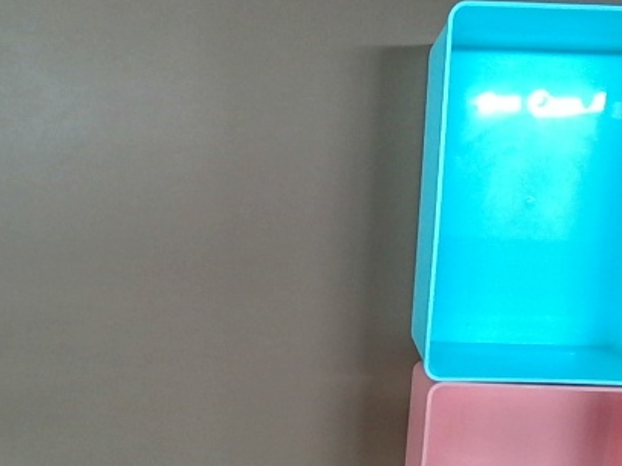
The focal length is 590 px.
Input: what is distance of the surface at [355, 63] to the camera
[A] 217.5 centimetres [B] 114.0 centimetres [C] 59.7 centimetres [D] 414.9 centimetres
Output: [C]
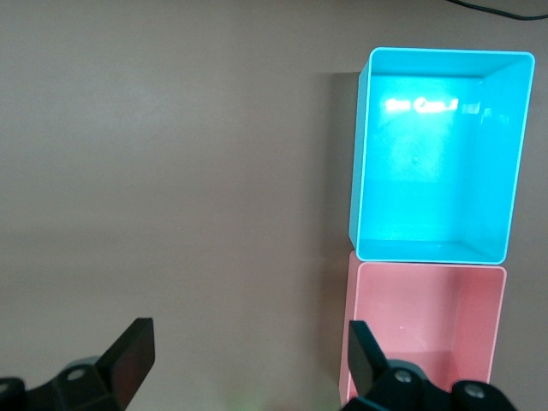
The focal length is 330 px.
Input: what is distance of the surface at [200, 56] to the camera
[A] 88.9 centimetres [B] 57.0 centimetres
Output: [B]
